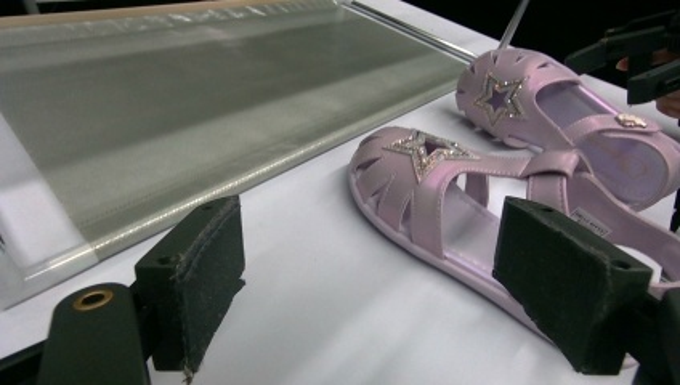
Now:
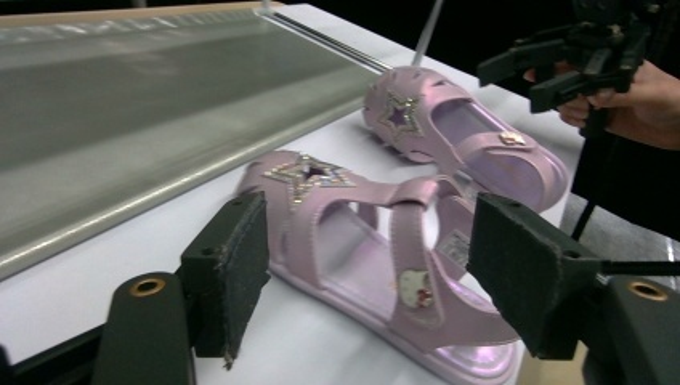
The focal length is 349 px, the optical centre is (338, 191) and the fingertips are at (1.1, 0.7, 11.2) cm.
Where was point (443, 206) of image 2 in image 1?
[571, 182]
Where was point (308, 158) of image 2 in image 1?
[423, 133]
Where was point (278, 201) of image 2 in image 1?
[401, 172]
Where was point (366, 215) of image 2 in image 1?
[474, 193]
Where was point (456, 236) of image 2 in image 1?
[578, 215]
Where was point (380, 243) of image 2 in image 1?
[491, 219]
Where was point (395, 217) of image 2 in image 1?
[532, 188]
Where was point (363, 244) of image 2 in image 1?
[475, 220]
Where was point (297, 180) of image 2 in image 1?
[420, 153]
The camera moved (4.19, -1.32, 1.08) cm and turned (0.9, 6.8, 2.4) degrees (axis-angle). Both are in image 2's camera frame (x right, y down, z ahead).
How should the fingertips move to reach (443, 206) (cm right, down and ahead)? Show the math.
Same point in image 1: (571, 182)
Lens distortion: small
With the camera's turn undone = (571, 182) rotated by (-0.9, -6.8, -2.4) degrees = (515, 180)
Parallax in x = 515 - 443 = 72 px
Pixels from centre = 515 - 338 = 177 px
Depth = (focal length * move right - pixels from centre * move ahead) / parallax = (349 * 4.19 - 177 * 1.08) / 72 = (1462.31 - 191.16) / 72 = 1271.15 / 72 = 17.7 cm
Right of the camera = (x - centre x) * depth / focal length = (443 - 338) * 17.7 / 349 = 5.3 cm
Down from the camera = (y - centre y) * depth / focal length = (206 - 191) * 17.7 / 349 = 0.8 cm
Offset = (right, down, depth) - fingertips = (5.3, 0.8, 17.7) - (1.1, 0.7, 11.2) = (4.2, 0.1, 6.5) cm
Between the fingers? no
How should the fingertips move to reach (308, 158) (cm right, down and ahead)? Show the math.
Same point in image 1: (423, 133)
Lens distortion: small
With the camera's turn undone = (423, 133) rotated by (-0.9, -6.8, -2.4) degrees = (378, 137)
Parallax in x = 378 - 308 = 70 px
Pixels from centre = 378 - 338 = 40 px
Depth = (focal length * move right - pixels from centre * move ahead) / parallax = (349 * 4.19 - 40 * 1.08) / 70 = (1462.31 - 43.2) / 70 = 1419.11 / 70 = 20.3 cm
Right of the camera = (x - centre x) * depth / focal length = (308 - 338) * 20.3 / 349 = -1.7 cm
Down from the camera = (y - centre y) * depth / focal length = (158 - 191) * 20.3 / 349 = -1.9 cm
Offset = (right, down, depth) - fingertips = (-1.7, -1.9, 20.3) - (1.1, 0.7, 11.2) = (-2.8, -2.6, 9.1) cm
Between the fingers? no
